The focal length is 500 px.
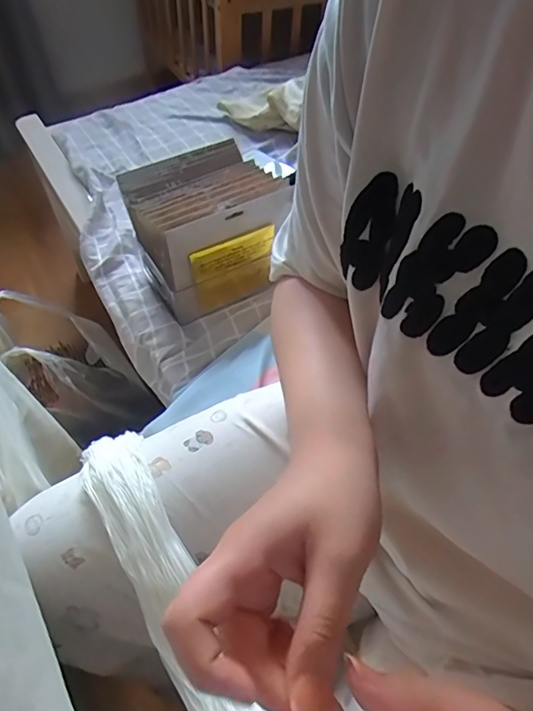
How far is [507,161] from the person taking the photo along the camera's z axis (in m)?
0.217

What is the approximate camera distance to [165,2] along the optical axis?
164.2 centimetres

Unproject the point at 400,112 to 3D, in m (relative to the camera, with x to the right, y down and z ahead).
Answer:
(0.065, -0.119, 0.244)

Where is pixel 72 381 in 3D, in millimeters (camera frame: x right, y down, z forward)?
(-326, 44, 838)

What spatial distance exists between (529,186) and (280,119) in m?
0.963

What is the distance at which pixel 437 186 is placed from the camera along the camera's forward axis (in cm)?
23.7

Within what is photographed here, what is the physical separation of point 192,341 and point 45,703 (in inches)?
19.53

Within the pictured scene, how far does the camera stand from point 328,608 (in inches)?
8.17

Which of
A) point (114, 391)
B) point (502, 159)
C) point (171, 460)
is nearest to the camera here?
point (502, 159)

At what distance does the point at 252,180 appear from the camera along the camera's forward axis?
69.8cm

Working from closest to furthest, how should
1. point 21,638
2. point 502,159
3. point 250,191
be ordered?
1. point 502,159
2. point 21,638
3. point 250,191

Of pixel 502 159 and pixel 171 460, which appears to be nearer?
pixel 502 159

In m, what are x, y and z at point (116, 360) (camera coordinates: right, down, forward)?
(-0.260, 0.009, 0.867)

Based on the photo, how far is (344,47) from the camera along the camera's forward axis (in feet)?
0.837

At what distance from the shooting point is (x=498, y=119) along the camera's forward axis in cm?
21.4

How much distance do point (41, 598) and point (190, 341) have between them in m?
0.379

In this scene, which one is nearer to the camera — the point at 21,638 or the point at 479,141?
the point at 479,141

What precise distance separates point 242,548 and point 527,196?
0.196m

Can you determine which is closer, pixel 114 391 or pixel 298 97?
pixel 114 391

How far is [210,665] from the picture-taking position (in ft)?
0.626

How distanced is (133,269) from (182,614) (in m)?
0.664

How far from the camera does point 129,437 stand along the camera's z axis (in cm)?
48.0

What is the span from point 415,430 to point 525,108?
168mm
